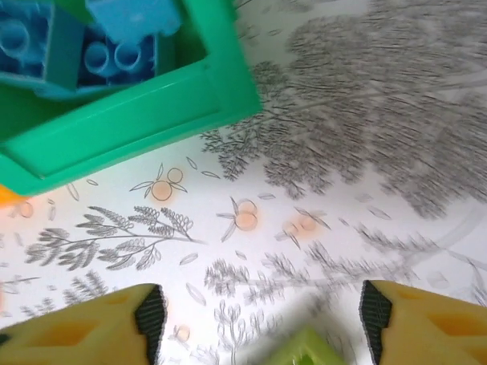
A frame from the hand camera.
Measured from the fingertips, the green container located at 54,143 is 4.2 in away.
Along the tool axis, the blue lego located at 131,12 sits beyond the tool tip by 2.8 in.
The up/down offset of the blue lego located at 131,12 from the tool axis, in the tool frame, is 3.1 in up.
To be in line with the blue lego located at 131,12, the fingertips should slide 2.0 in to the left.
